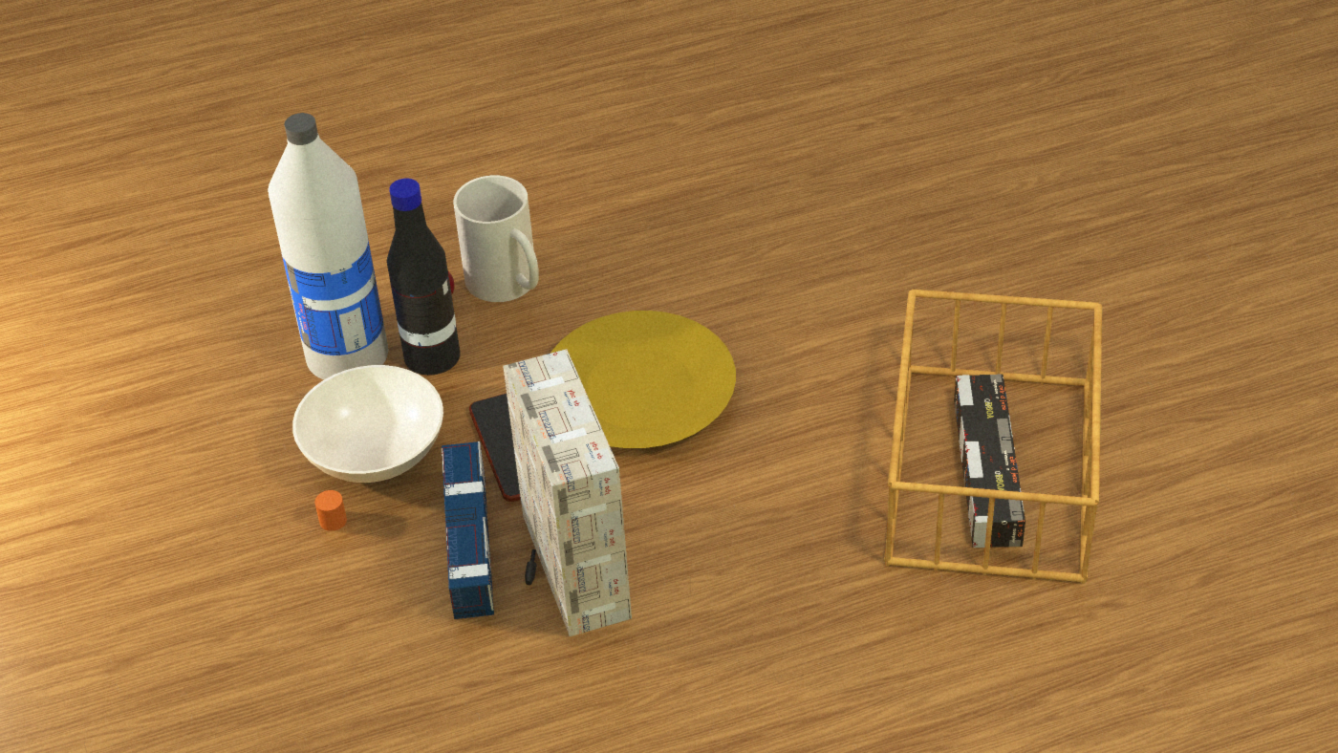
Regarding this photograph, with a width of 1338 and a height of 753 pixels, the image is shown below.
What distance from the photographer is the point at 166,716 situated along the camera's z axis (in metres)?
1.964

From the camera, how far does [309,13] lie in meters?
2.736

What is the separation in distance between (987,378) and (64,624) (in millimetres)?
934

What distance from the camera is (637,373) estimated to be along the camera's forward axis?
7.375 ft

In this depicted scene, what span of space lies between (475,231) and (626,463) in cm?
31.0

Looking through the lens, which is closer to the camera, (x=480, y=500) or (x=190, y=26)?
(x=480, y=500)

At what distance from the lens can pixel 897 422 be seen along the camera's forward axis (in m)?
2.028

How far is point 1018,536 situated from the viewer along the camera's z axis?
6.738 feet

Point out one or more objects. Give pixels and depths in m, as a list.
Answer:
- box [569,491]: 1.873 m
- bowl [368,422]: 2.211 m

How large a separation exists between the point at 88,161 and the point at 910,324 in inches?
40.70

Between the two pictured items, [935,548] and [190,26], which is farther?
[190,26]

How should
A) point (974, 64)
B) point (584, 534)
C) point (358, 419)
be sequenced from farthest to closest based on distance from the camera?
point (974, 64) > point (358, 419) > point (584, 534)

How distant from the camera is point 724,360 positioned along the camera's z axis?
2.235m

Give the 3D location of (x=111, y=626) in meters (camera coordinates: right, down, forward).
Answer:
(-0.529, 0.237, 2.041)

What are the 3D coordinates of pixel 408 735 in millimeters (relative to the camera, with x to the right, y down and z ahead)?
(-234, 323, 1938)

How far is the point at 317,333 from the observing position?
7.268 ft

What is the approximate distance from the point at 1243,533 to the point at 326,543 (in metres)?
0.887

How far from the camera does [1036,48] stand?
8.606ft
